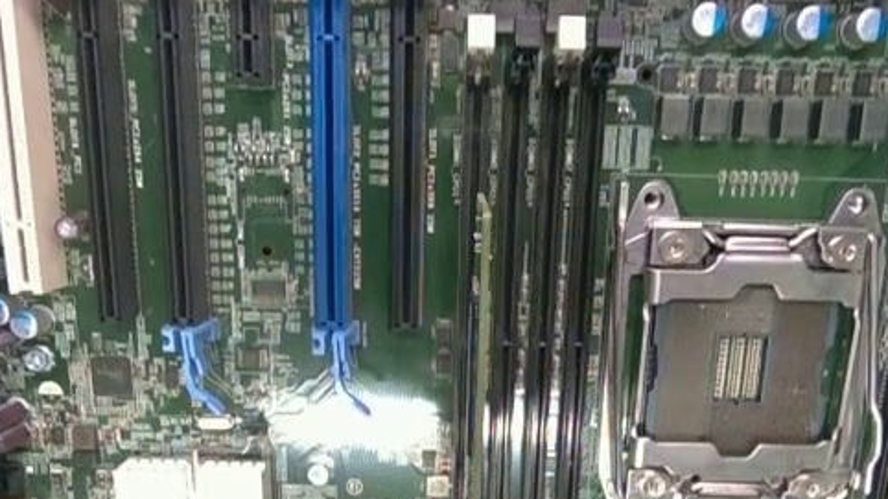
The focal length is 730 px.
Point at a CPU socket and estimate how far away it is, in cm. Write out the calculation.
Location: (741, 326)
Opposite edges: (605, 353), (877, 359)
Size in the image = sqrt((877 - 605)**2 + (359 - 353)**2) = 272 px
Real size ~ 7.7 cm
Distance from the camera = focal length * real size / size in the image = 730 * 7.7 / 272 = 20.7 cm
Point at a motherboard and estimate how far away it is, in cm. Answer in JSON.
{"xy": [479, 243], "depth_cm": 20.2}
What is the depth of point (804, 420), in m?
0.210
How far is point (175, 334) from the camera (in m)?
0.196
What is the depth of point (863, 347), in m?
0.206
